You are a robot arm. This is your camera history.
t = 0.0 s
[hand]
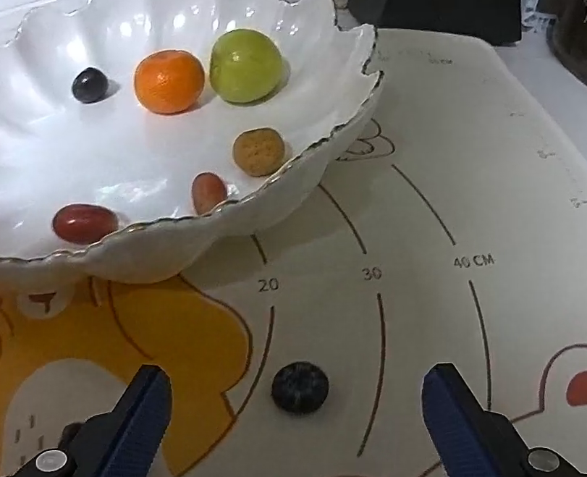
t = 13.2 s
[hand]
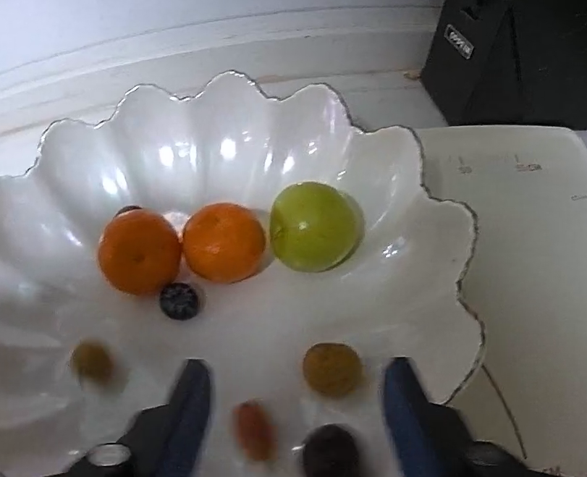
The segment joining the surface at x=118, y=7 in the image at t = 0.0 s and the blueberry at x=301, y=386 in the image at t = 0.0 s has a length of 0.312 metres.
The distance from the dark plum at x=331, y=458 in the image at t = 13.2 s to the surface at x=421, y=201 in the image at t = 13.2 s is 0.129 metres.
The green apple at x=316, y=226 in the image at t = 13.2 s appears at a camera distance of 0.224 metres.
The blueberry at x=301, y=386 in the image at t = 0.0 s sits 0.158 metres from the camera.
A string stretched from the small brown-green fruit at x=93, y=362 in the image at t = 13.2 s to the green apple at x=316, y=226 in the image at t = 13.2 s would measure 0.140 metres.
